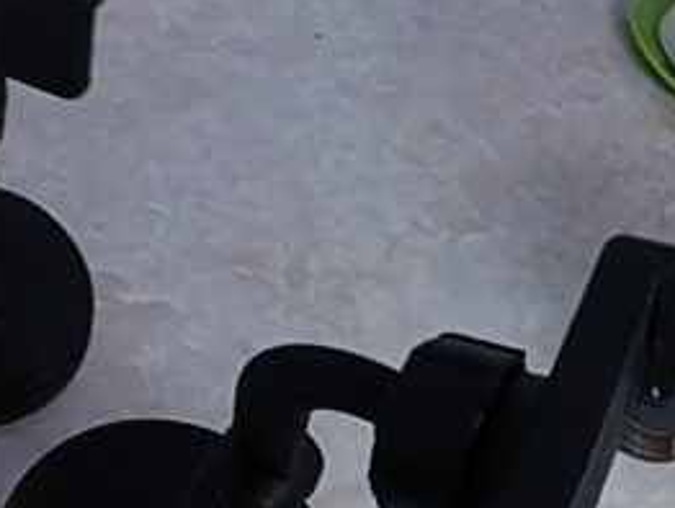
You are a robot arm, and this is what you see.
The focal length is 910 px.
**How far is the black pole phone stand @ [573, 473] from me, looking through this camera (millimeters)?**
About 98 mm.

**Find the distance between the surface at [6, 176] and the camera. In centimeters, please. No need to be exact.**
About 43 cm.

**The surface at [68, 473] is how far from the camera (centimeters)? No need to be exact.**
About 28 cm.

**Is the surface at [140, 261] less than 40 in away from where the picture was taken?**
Yes.

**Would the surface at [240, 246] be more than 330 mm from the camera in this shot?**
Yes.

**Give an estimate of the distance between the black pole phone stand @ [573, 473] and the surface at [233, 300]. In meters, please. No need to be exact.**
About 0.34 m.

